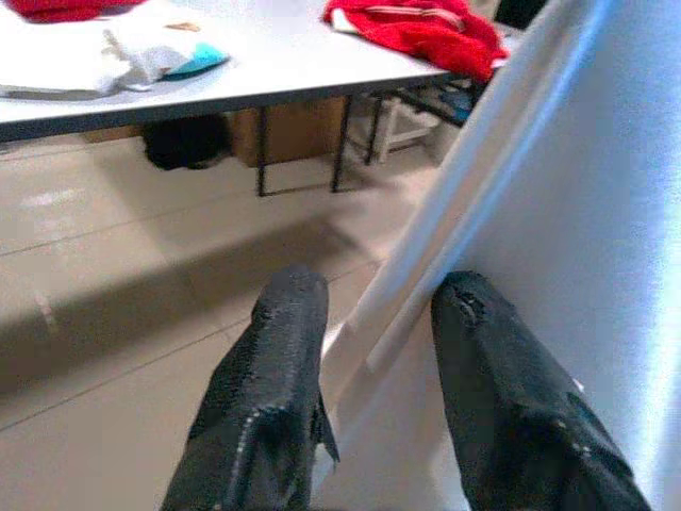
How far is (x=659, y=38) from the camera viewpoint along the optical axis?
7.8cm

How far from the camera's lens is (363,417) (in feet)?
0.349

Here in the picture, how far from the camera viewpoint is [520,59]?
8.1 cm

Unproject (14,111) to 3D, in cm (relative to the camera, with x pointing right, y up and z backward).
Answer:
(-29.3, 13.1, -37.9)

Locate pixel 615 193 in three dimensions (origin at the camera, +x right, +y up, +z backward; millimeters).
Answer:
(55, 13, -87)

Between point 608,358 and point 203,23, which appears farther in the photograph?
point 203,23

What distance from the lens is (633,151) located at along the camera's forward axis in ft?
0.277

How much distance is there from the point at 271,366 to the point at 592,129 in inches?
2.94

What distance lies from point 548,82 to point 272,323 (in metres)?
0.067

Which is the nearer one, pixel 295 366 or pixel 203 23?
pixel 295 366

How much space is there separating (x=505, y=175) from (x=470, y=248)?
0.63 inches

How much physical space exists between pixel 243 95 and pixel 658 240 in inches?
19.50

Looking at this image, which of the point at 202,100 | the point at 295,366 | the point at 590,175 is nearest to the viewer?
the point at 295,366

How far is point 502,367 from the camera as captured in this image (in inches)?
2.54

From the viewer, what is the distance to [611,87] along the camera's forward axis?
8.1 centimetres

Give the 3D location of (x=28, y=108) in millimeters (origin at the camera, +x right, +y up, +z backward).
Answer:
(-287, 136, -387)

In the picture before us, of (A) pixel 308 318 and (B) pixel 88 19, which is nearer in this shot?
(A) pixel 308 318

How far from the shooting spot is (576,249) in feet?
0.297

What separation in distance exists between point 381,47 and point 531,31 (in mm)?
828

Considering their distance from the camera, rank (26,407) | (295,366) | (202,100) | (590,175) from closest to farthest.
1. (295,366)
2. (590,175)
3. (202,100)
4. (26,407)

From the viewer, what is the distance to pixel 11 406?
87.8 centimetres

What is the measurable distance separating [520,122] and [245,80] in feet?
1.768

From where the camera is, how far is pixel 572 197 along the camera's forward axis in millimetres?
87
